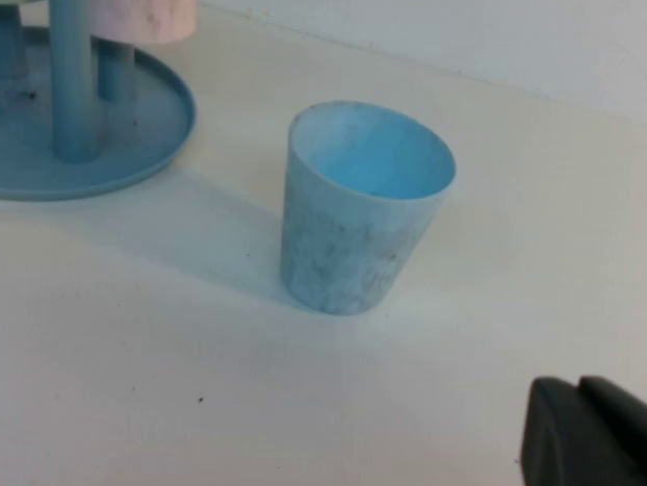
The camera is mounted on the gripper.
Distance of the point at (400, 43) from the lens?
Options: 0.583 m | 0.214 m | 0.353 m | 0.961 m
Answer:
0.583 m
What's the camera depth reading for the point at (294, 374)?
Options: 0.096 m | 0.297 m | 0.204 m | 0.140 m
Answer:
0.297 m
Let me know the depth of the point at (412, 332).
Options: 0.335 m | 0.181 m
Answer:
0.335 m
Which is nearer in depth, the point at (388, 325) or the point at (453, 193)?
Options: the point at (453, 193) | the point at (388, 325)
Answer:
the point at (388, 325)
